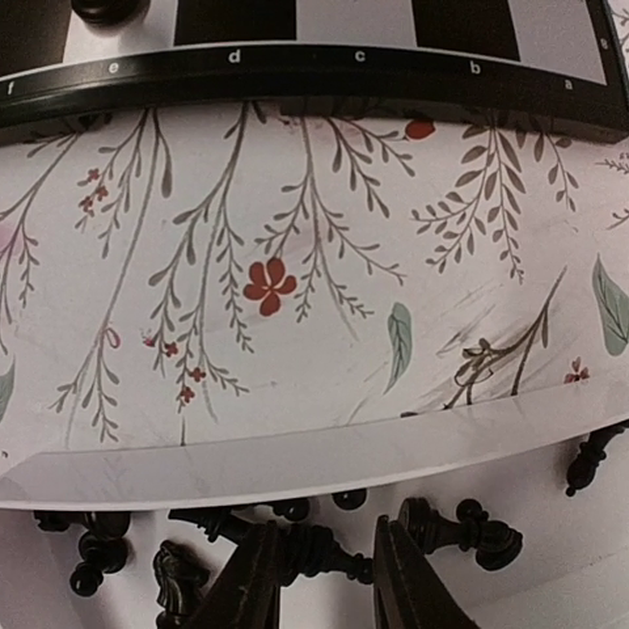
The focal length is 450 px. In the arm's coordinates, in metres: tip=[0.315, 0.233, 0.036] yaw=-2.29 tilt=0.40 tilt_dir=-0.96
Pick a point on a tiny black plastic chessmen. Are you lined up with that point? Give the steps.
Tiny black plastic chessmen: at (498, 544)
Going straight down, the gripper lands at: (316, 497)
Gap right in the picture ≈ 0.051 m
Gap up in the picture ≈ -0.017 m
Picture right, in the arm's axes = (cos(yaw), sin(yaw)) = (cos(-2.29), sin(-2.29)) = (-0.659, -0.752)
Picture up, in the arm's axes = (-sin(yaw), cos(yaw)) = (0.752, -0.659)
Move = gap right · picture right + gap up · picture up = 0.051 · (-0.659, -0.752) + (-0.017) · (0.752, -0.659) = (-0.046, -0.027) m
Target = tip + move = (0.315, 0.233) + (-0.046, -0.027) = (0.269, 0.206) m
Length of the move = √((-0.046)² + (-0.027)²) = 0.053 m
Lined up (within 0.02 m)? 0.053 ≥ 0.02, so no
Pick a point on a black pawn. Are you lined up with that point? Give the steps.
Black pawn: at (105, 556)
Going straight down, the gripper lands at: (316, 497)
Gap right in the picture ≈ -0.063 m
Gap up in the picture ≈ -0.019 m
Picture right, in the arm's axes = (cos(yaw), sin(yaw)) = (cos(-2.29), sin(-2.29)) = (-0.659, -0.752)
Picture up, in the arm's axes = (-sin(yaw), cos(yaw)) = (0.752, -0.659)
Move = gap right · picture right + gap up · picture up = -0.063 · (-0.659, -0.752) + (-0.019) · (0.752, -0.659) = (0.027, 0.060) m
Target = tip + move = (0.315, 0.233) + (0.027, 0.060) = (0.342, 0.293) m
Length of the move = √(0.027² + 0.060²) = 0.066 m
Lined up (within 0.02 m)? 0.066 ≥ 0.02, so no
